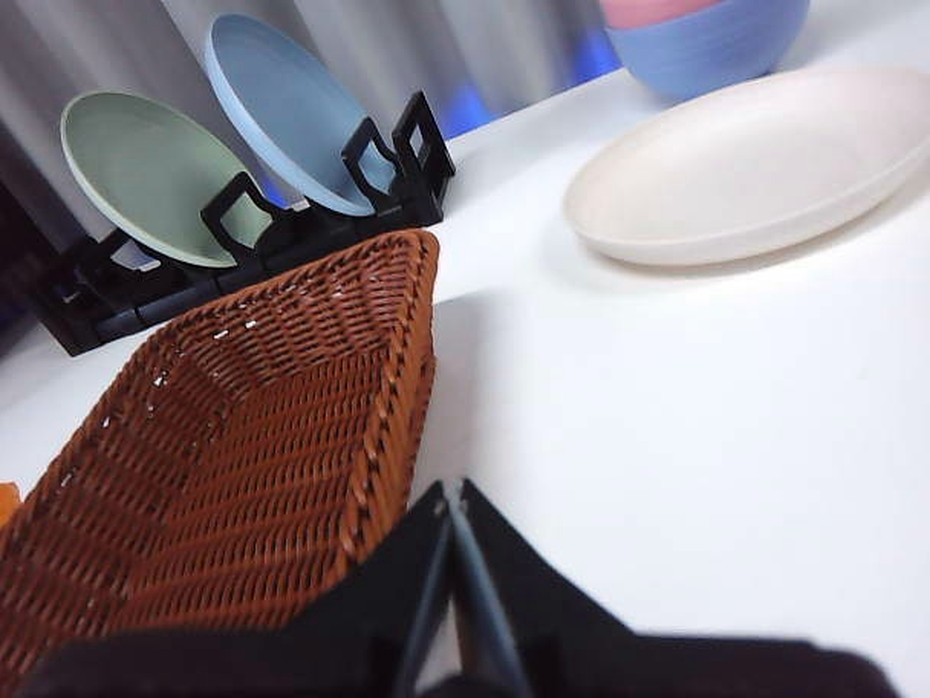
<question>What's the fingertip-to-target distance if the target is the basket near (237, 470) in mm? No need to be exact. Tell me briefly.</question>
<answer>Straight-line range from the fingertips to the basket: 264mm.</answer>
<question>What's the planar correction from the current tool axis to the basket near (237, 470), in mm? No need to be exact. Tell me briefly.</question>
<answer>It's 114mm left and 114mm down in the gripper's frame.</answer>
